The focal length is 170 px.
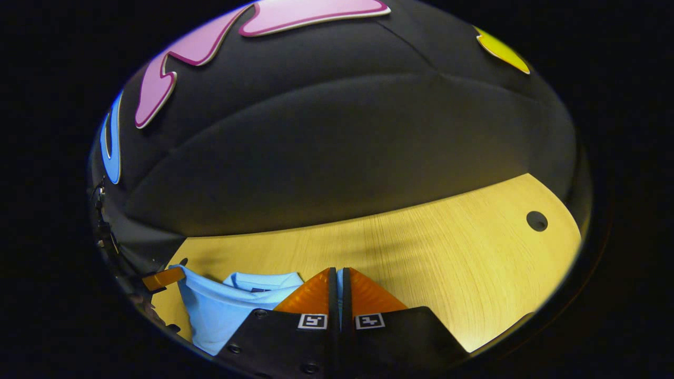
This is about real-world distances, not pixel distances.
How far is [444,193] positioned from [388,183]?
0.120 m

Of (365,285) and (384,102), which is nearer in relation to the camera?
(365,285)

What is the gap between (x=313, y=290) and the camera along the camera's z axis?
97mm

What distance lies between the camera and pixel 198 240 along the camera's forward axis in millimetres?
363

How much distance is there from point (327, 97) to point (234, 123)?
0.358ft

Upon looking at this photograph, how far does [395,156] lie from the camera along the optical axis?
199mm

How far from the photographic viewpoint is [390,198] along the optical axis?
259mm

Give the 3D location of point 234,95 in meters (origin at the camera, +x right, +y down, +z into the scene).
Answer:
(-0.108, -0.118, 0.122)

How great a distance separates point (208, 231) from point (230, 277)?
0.593ft

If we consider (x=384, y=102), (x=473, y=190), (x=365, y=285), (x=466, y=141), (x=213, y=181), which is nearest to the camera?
(x=365, y=285)

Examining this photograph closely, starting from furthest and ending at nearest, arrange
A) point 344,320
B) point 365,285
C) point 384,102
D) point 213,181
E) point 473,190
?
point 473,190 > point 213,181 > point 384,102 > point 365,285 > point 344,320

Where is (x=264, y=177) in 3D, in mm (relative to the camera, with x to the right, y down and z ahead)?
(-100, -25, 215)

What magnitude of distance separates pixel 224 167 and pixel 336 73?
193mm

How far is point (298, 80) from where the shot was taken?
123 mm

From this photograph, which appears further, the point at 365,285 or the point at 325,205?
the point at 325,205

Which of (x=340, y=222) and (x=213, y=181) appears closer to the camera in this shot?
(x=213, y=181)

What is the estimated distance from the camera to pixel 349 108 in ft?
0.494

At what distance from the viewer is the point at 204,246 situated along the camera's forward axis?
0.337 meters

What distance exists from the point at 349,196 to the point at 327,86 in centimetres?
17.4

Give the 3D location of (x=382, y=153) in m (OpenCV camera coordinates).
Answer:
(0.055, -0.056, 0.196)

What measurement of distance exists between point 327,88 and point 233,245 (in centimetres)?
38.6

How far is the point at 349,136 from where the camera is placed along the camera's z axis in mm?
177

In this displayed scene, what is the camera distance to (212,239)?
0.354 m
